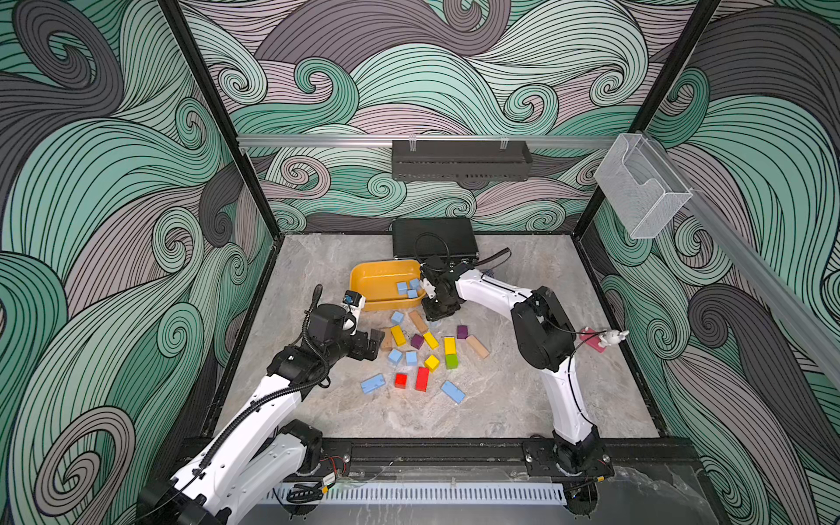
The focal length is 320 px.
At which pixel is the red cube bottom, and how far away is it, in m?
(400, 379), 0.847 m
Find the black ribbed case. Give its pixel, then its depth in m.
(436, 241), 0.949 m
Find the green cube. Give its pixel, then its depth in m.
(452, 361), 0.903 m
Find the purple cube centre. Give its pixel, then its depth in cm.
(416, 342), 92.9 cm
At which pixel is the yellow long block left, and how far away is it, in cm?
(399, 337), 95.2 cm
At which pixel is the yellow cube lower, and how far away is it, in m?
(432, 363), 0.884 m
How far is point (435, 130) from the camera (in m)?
0.965
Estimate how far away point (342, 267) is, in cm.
112.8
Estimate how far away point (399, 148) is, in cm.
96.1
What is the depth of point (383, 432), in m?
0.791
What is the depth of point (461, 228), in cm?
121.8
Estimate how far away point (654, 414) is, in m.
0.852
